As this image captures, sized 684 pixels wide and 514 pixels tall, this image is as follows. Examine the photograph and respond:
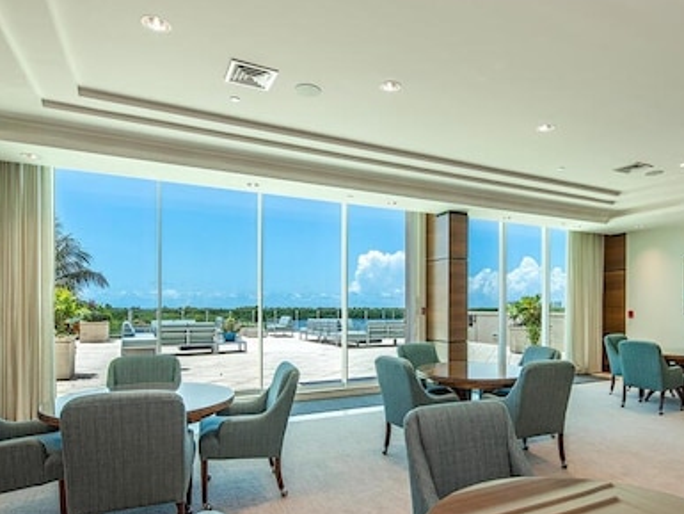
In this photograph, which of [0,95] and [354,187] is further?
[354,187]

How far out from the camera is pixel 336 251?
7667mm

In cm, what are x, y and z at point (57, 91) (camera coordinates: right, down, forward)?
(-209, -120, 421)

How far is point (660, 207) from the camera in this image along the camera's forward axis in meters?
7.21

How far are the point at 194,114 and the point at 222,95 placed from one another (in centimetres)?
52

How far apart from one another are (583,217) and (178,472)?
715 cm

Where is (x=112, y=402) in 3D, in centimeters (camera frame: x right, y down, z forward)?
(-108, 71, 251)

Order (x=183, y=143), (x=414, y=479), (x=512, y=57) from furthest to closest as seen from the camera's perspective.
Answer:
(x=183, y=143) → (x=512, y=57) → (x=414, y=479)

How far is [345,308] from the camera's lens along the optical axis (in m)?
7.63

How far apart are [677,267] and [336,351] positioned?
5.92m

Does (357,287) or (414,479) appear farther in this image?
(357,287)

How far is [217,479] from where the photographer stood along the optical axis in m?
3.79

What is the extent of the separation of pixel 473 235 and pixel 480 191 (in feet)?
6.14

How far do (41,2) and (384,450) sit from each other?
3.82 meters

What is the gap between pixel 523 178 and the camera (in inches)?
255

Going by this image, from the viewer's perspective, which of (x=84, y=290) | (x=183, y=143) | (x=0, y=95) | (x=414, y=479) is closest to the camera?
(x=414, y=479)

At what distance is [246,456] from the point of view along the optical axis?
332 cm

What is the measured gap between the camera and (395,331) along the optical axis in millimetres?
8187

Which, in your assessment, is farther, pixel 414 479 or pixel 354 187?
pixel 354 187

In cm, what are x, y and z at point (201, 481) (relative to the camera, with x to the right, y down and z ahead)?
(-92, 150, 338)

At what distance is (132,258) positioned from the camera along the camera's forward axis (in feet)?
21.8

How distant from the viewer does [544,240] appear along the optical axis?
9.13 m

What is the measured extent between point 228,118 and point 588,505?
4.21 meters
